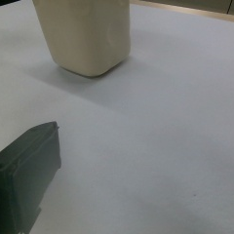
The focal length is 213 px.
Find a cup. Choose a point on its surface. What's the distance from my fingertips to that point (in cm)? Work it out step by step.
Where the fingertips would meet: pixel (148, 129), depth ≈ 11.2 cm
Cup: pixel (85, 33), depth ≈ 20.4 cm
Ahead = object depth − fingertip depth = 20.4 − 11.2 = 9.2 cm
Right of the fingertips ≈ -5.4 cm
Down from the fingertips ≈ -8.7 cm
Total distance = √(ahead² + right² + down²) = √(9.2² + (-5.4)² + (-8.7)²) = 13.8 cm
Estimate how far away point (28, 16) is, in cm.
42.7
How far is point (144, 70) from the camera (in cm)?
25.2
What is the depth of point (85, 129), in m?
0.19
